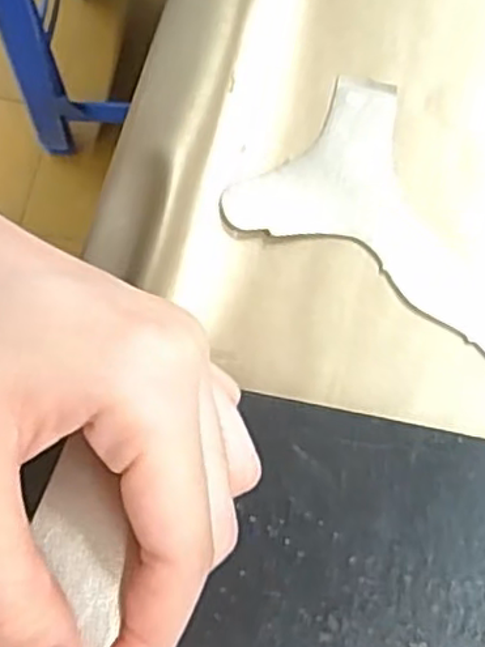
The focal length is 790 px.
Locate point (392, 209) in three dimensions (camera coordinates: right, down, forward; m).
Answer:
(0.067, -0.051, 0.345)

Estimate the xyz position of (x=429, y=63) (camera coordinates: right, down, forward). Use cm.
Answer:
(8.7, -12.0, 35.7)

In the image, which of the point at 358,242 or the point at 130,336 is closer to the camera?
the point at 130,336

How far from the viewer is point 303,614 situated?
285mm

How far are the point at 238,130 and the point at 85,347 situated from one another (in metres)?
0.214

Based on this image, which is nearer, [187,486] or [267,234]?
[187,486]

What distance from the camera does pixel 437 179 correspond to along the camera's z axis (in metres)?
0.347

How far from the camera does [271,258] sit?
0.343 m

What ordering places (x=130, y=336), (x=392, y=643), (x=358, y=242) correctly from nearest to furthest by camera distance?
(x=130, y=336) → (x=392, y=643) → (x=358, y=242)

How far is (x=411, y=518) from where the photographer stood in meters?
0.290

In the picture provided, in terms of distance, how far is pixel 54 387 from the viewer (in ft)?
0.529

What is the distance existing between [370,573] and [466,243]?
0.478ft

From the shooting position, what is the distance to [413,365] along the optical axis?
1.065 ft

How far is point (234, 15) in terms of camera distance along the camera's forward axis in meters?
0.371

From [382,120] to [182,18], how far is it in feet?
0.369

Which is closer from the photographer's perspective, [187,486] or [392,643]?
[187,486]

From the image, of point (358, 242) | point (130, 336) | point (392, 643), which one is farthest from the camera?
point (358, 242)

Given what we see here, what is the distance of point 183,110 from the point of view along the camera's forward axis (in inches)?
14.36

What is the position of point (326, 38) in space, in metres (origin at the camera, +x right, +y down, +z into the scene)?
(0.040, -0.133, 0.364)

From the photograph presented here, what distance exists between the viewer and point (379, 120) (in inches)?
13.95

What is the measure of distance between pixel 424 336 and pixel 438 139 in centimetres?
9.3

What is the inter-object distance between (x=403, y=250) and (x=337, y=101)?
0.077 metres

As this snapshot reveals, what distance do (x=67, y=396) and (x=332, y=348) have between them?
183mm
